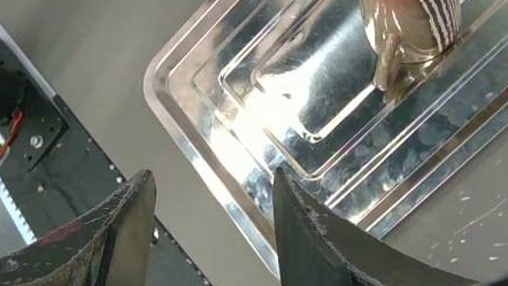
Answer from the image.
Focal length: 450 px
Shifting the gripper to the camera's right: is that moving closer to the mug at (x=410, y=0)?
=> yes
Would you need to subtract from the mug's x-coordinate to reach the centre's x?
=> yes
